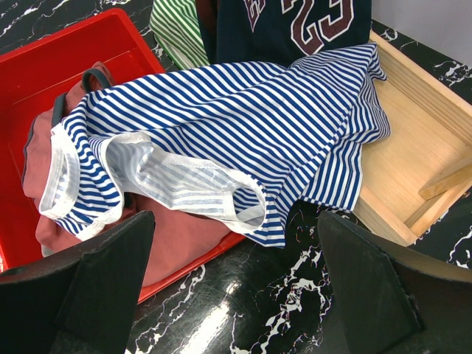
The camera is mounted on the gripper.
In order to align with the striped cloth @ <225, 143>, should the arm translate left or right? Left.
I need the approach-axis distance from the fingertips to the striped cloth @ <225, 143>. 18.2 cm.
